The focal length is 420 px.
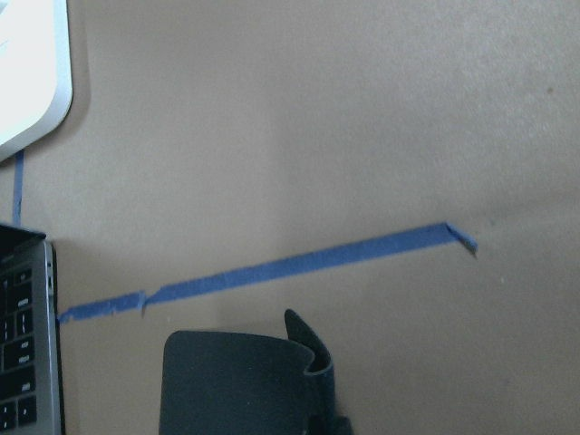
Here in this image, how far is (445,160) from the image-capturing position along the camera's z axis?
0.200 metres

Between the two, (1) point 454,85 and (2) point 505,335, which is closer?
(2) point 505,335

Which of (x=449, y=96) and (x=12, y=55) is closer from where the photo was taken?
(x=449, y=96)

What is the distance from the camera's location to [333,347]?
0.666 feet

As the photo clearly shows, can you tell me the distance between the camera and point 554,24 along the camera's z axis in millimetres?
194

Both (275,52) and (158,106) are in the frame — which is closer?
(275,52)

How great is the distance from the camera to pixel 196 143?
0.267m

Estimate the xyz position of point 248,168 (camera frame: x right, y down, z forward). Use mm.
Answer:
(-25, -28, 246)

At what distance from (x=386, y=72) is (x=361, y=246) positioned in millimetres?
94

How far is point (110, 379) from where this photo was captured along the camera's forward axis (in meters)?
0.255

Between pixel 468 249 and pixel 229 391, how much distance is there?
132 millimetres

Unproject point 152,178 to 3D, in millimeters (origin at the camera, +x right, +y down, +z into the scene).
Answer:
(-91, -25, 276)

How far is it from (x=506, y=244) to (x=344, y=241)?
7.3 centimetres

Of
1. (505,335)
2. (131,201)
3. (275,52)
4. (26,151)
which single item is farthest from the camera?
(26,151)

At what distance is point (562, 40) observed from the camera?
0.625 ft

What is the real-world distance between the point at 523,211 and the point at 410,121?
68mm

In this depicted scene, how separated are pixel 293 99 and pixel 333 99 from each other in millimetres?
25

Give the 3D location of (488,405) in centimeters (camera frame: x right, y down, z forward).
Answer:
(8.1, 7.8, 17.2)

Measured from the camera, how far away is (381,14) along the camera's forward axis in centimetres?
23.2

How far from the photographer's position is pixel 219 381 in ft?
0.685

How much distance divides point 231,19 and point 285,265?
0.170 metres

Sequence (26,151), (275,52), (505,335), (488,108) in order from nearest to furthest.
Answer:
(505,335), (488,108), (275,52), (26,151)

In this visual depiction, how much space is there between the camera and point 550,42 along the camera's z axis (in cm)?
19.2
